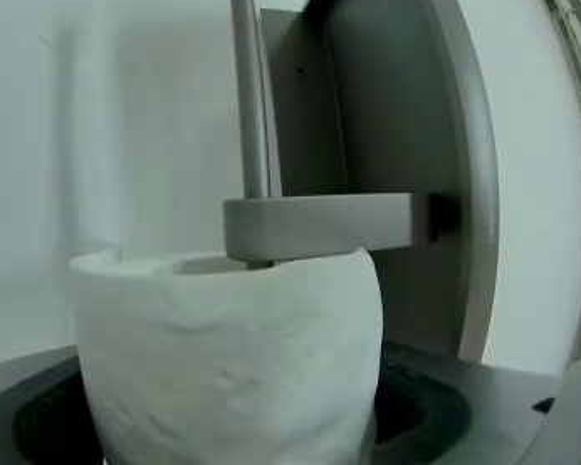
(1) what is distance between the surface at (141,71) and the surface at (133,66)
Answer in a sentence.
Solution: The vector from the surface at (141,71) to the surface at (133,66) has a length of 7 millimeters.
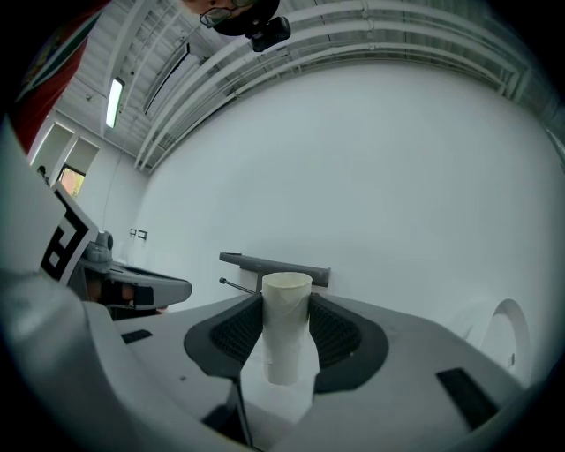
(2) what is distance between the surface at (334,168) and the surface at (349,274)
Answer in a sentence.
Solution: The vector from the surface at (334,168) to the surface at (349,274) has a length of 330 millimeters.
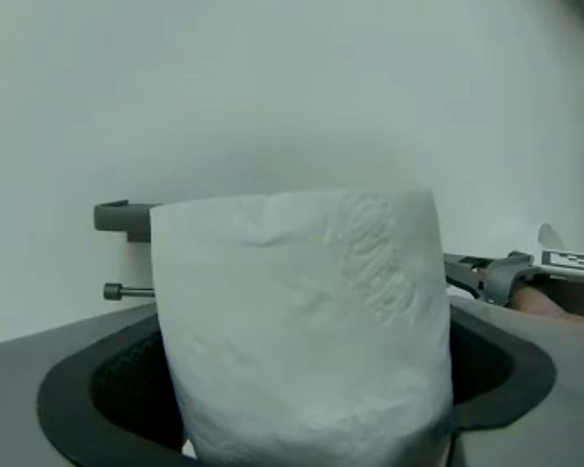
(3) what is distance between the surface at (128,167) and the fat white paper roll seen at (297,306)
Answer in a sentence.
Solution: The vector from the surface at (128,167) to the fat white paper roll seen at (297,306) has a length of 321 millimeters.
